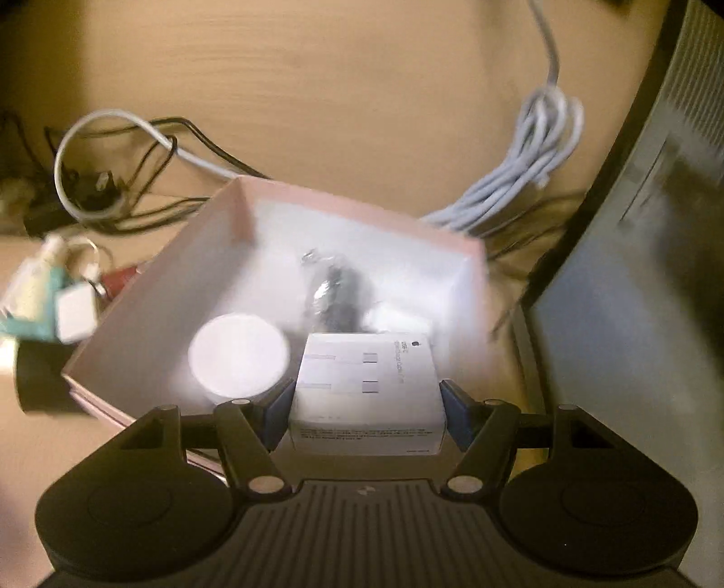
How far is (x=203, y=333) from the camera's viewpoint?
0.169m

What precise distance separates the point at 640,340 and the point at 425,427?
128 millimetres

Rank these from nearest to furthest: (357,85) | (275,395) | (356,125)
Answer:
(275,395)
(357,85)
(356,125)

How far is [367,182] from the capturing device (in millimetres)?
285

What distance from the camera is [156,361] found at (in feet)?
0.579

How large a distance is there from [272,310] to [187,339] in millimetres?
67

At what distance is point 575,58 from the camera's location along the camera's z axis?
175mm

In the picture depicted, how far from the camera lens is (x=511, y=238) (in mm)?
283

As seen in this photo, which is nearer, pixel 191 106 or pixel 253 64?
pixel 253 64

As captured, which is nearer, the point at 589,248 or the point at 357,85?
the point at 589,248

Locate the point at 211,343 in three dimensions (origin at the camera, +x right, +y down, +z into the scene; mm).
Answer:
(-83, 20, 167)

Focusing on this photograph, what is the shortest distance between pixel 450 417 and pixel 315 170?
0.244 meters

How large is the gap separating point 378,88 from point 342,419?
0.238 meters

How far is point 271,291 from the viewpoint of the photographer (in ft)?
0.833

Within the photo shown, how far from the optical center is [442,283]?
26.6cm

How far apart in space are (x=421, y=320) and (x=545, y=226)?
158 mm

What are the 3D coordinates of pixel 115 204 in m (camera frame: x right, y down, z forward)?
(-0.266, -0.107, 0.272)

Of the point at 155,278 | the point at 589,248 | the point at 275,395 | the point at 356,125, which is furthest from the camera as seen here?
the point at 356,125

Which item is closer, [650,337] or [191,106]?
[650,337]

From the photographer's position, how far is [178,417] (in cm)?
7.5

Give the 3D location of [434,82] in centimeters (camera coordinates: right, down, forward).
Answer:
(5.2, -17.4, 21.6)

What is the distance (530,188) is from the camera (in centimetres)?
25.3

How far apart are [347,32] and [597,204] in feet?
0.721
